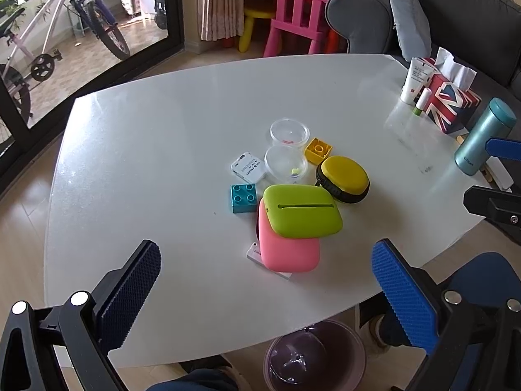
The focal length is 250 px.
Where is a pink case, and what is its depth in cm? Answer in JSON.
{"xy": [281, 253], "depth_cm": 25.9}
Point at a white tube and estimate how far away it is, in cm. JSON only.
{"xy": [421, 70], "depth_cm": 45.0}
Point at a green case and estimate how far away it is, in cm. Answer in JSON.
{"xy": [299, 210], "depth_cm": 27.4}
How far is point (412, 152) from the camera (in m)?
0.421
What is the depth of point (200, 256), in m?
0.287
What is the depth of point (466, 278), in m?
0.275
